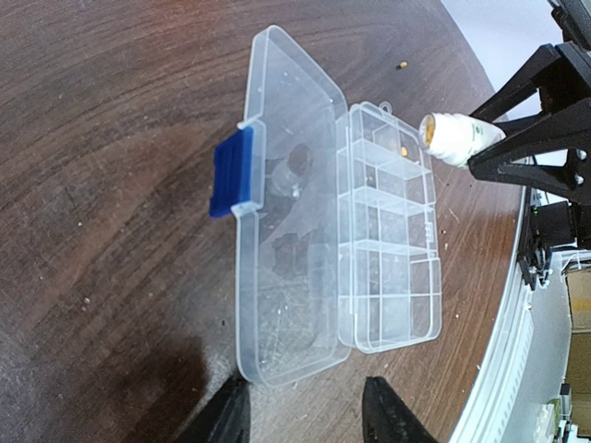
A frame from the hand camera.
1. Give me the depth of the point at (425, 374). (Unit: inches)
7.1 in
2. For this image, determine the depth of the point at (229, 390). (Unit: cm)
8.1 cm
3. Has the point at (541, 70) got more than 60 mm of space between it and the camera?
yes
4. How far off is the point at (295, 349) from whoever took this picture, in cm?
10.9 cm
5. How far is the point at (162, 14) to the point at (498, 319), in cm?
36.1 cm
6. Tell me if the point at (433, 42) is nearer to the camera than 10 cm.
no
